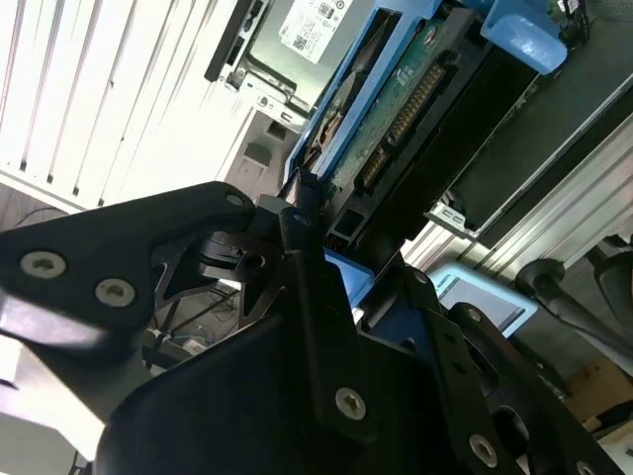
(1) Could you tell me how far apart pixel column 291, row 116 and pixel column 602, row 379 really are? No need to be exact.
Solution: About 92 inches
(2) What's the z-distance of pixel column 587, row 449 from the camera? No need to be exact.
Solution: About 3 inches
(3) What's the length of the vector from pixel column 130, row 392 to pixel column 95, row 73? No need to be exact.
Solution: About 23 inches
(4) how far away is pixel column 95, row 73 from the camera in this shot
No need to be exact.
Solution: About 21 inches
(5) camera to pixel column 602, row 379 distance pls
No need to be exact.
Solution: About 78 inches
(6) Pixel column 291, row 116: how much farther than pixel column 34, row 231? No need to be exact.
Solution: About 12 inches
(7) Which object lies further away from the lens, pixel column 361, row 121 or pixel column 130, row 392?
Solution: Pixel column 361, row 121
